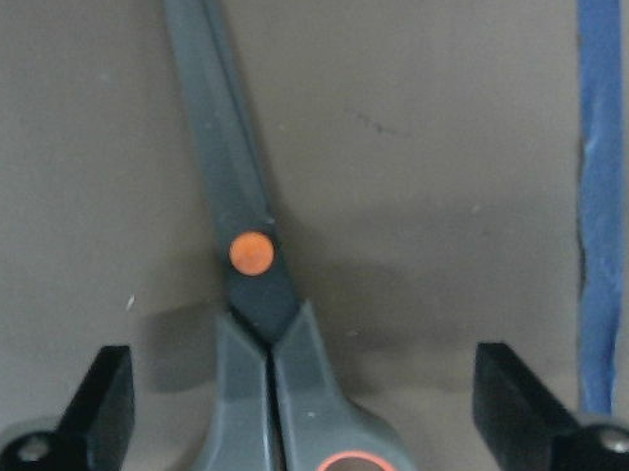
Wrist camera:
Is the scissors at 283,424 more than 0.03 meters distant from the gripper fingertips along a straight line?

no

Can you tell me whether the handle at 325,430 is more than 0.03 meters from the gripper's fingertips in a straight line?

no

